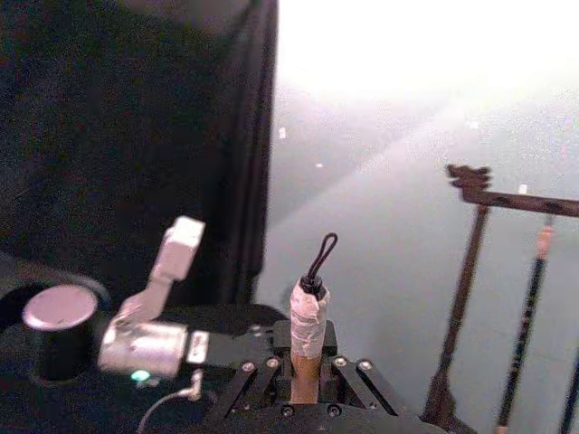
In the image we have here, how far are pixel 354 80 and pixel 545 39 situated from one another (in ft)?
1.120

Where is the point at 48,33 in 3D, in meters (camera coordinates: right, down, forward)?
(-0.489, -0.378, 0.722)

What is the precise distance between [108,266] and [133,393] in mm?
405

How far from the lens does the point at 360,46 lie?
0.703 m

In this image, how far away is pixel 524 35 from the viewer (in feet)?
1.464

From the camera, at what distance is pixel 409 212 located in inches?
22.82

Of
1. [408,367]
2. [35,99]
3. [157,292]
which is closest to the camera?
[157,292]

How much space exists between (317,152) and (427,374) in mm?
491

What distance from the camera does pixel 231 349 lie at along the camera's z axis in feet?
1.265

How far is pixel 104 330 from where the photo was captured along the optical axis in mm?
343

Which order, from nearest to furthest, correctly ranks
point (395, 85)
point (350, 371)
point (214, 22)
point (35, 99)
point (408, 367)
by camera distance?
point (350, 371)
point (408, 367)
point (395, 85)
point (35, 99)
point (214, 22)

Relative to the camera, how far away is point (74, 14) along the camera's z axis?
29.26 inches

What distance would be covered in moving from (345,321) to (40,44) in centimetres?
82.8

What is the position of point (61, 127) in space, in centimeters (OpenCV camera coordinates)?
(-47.9, -19.0, 75.0)

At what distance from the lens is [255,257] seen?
3.216 ft

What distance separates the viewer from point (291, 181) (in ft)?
2.911

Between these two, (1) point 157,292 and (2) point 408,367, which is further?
(2) point 408,367

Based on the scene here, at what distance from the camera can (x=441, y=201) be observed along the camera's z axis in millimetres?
533

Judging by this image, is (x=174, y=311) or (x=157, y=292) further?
(x=174, y=311)

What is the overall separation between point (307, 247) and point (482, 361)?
1.399 ft

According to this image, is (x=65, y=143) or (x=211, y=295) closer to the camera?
(x=65, y=143)

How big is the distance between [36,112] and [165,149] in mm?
265

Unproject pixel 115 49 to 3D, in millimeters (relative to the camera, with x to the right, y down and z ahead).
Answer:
(-385, -376, 789)
